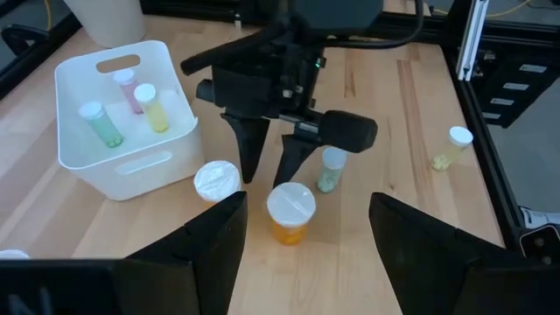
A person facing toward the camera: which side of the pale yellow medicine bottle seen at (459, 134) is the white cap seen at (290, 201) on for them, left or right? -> Right.
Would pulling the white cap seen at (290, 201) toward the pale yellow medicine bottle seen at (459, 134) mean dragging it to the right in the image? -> Yes.
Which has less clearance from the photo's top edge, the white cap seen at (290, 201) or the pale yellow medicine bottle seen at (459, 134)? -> The pale yellow medicine bottle.
